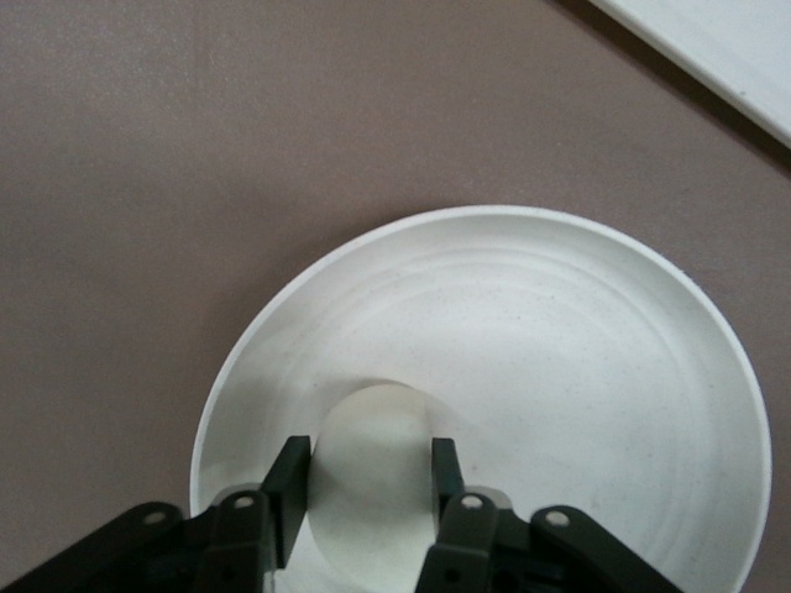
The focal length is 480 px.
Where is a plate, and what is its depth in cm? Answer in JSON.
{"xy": [591, 386], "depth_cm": 17.5}
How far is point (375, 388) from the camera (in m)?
0.169
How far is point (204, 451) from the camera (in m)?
0.150
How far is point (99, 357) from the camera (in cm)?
17.1
